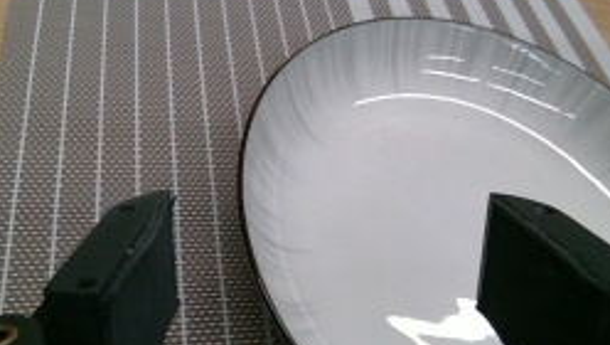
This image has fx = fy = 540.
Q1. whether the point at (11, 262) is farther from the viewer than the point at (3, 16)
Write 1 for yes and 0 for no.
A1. 0

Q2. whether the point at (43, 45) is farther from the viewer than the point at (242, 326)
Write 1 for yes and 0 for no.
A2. 1

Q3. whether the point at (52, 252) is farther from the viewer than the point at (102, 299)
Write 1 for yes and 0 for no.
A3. 1

